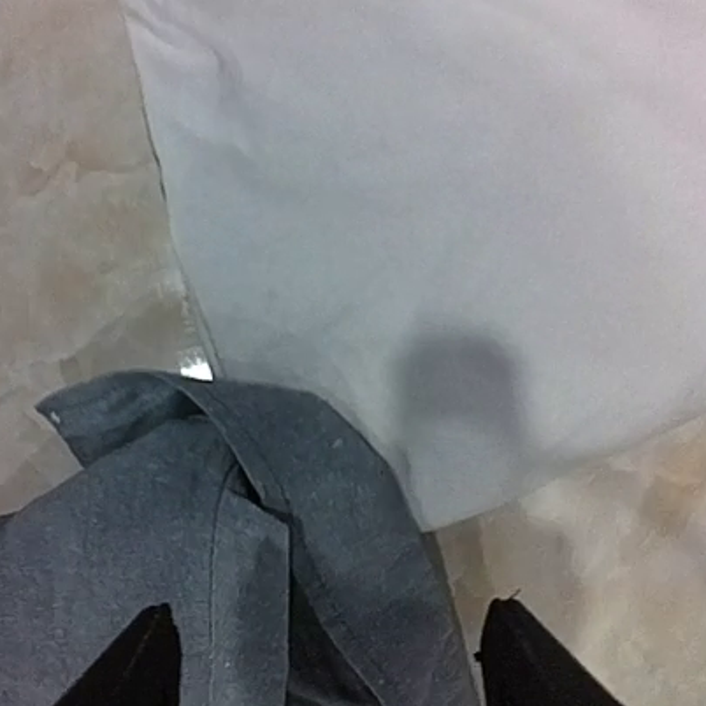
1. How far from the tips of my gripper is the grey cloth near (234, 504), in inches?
roughly 2.5 in
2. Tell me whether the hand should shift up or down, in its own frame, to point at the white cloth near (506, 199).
up
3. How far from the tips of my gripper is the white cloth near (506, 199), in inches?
roughly 5.9 in
